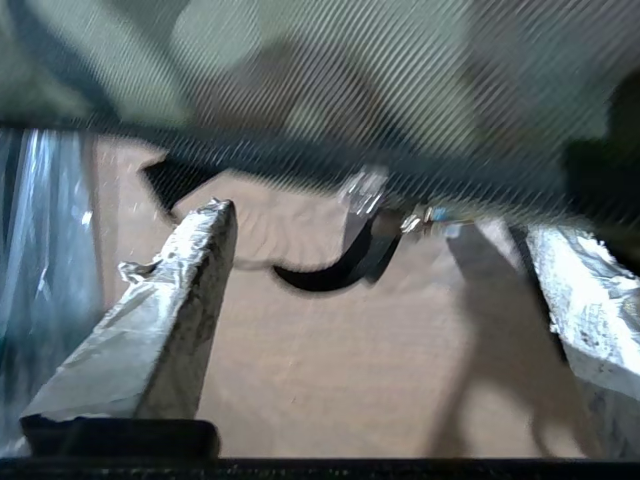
the spot at pixel 419,259-to-spot at pixel 278,413 depth gap (centimeters): 9
farther item, the spot at pixel 292,359 vs the spot at pixel 500,350: spot at pixel 292,359
nearer the camera, the spot at pixel 286,199 or the spot at pixel 409,309: spot at pixel 409,309
the spot at pixel 307,216 z distance from camera (centimeters): 31
the spot at pixel 419,259 to the spot at pixel 286,199 dist (centimeters): 11
Euclidean distance the spot at pixel 292,359 to the spot at pixel 409,309 (centimeters): 11
the spot at pixel 278,413 distance from the spot at pixel 307,216 (centimeters): 16
